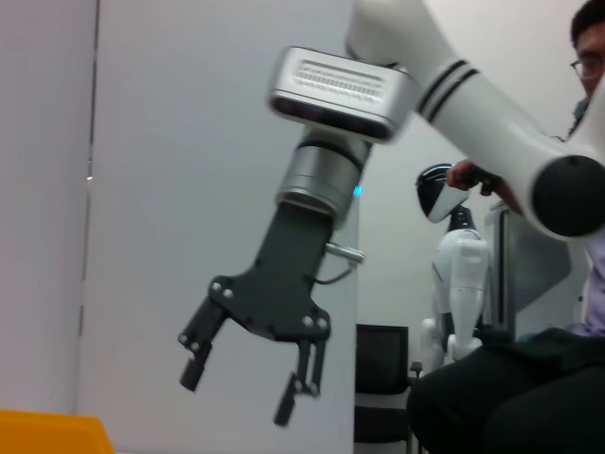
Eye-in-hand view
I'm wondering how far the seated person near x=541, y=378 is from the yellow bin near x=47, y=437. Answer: 92.0cm
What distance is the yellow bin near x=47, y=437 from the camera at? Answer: 54.4cm
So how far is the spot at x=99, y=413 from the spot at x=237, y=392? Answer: 20.4cm
